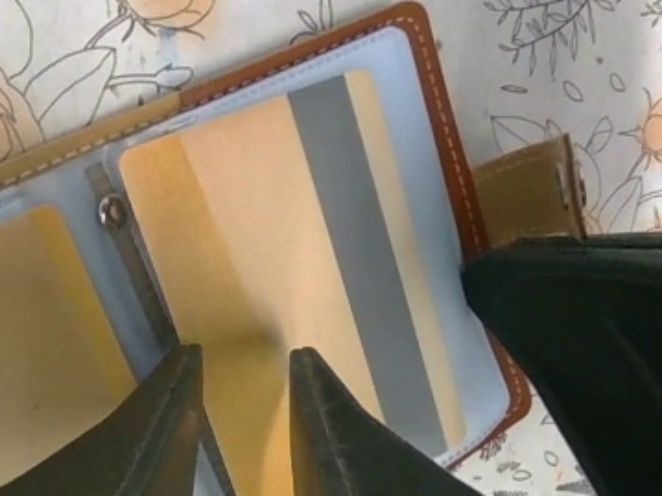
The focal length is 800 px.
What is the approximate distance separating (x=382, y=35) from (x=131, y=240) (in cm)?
6.5

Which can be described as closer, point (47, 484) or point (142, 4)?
point (47, 484)

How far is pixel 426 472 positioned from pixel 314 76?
0.087 meters

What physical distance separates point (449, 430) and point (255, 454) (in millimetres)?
49

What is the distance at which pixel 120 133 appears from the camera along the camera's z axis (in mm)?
142

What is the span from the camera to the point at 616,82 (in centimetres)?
21.1

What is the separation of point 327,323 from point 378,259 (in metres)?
0.017

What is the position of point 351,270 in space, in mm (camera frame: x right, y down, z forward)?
(4, 5, 162)

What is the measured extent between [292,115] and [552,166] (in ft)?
0.206

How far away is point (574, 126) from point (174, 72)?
105mm

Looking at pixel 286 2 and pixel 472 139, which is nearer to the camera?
pixel 286 2

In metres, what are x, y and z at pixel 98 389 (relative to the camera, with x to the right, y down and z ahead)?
(-0.042, 0.025, 0.138)

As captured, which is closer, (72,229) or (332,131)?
(72,229)

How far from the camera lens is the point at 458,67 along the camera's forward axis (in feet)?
0.609

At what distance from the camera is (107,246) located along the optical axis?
139mm

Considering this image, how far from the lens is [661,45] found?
0.218 metres

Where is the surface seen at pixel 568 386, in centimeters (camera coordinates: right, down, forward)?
(4.7, 2.8, 16.3)

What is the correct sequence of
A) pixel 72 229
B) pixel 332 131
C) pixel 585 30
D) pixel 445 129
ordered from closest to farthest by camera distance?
pixel 72 229 → pixel 332 131 → pixel 445 129 → pixel 585 30

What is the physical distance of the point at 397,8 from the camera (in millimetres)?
167

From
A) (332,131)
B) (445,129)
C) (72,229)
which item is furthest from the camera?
(445,129)

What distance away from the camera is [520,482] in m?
0.206

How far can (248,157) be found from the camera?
14.7 cm

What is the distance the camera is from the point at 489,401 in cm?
18.9
